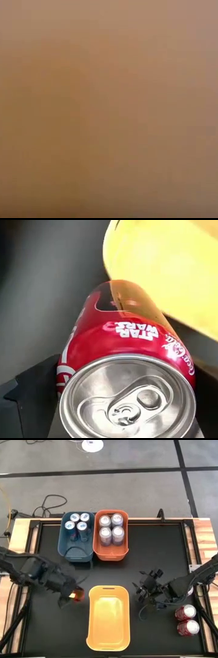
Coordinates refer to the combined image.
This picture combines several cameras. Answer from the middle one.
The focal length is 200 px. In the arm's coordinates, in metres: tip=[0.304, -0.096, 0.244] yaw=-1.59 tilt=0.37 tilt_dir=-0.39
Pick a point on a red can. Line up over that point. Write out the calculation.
Red can: at (123, 378)
Where the gripper would land: (122, 365)
Error right in the image ≈ -0.007 m
Error up in the image ≈ 0.001 m
Image right, in the arm's axes = (cos(yaw), sin(yaw)) = (cos(-1.59), sin(-1.59)) = (-0.019, -1.000)
Image up, in the arm's axes = (-sin(yaw), cos(yaw)) = (1.000, -0.019)
Move = error right · image right + error up · image up = -0.007 · (-0.019, -1.000) + 0.001 · (1.000, -0.019) = (0.001, 0.007) m
Goal = tip + move = (0.304, -0.096) + (0.001, 0.007) = (0.305, -0.089) m
Length of the move = √(0.001² + 0.007²) = 0.007 m
Lined up before moving (within 0.02 m)? 0.007 < 0.02, so yes
